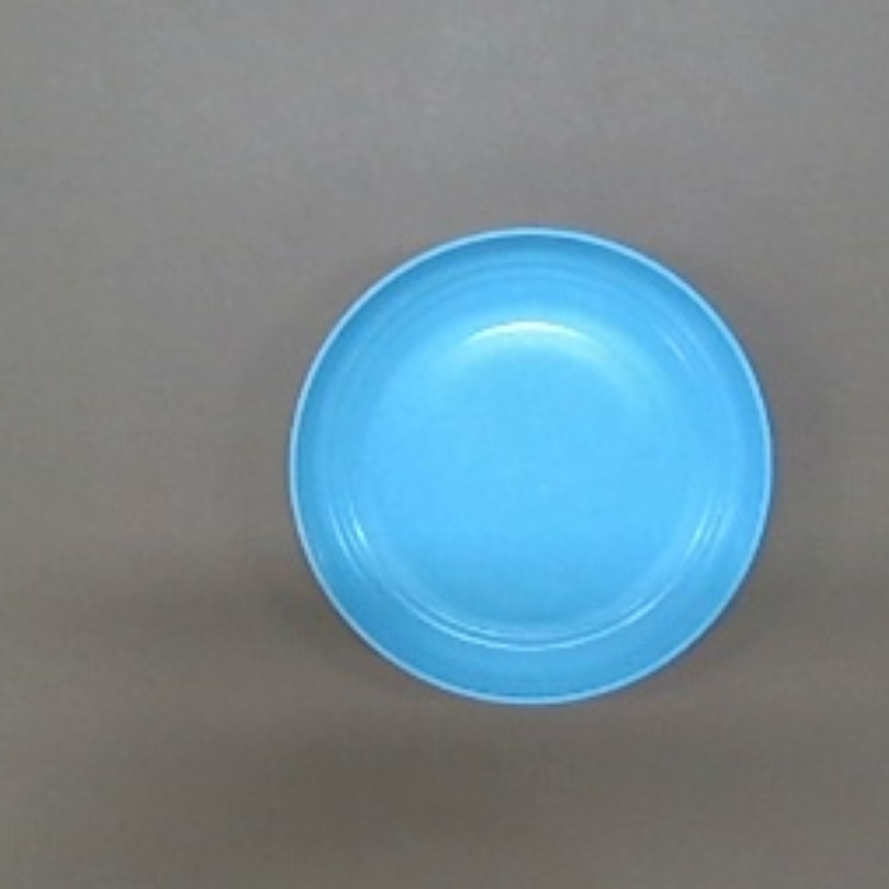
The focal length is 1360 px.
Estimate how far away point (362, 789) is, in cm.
60.0
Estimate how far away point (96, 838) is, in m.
0.604
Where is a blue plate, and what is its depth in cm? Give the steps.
Position in the image: (533, 425)
Edges: (292, 469), (768, 469)
Apparent size = 768 − 292 = 476 px
Physical size ≈ 19.4 cm
Distance from the camera = focal length × physical size / apparent size = 1360 × 19.4 / 476 = 55.4 cm
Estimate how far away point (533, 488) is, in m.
0.574
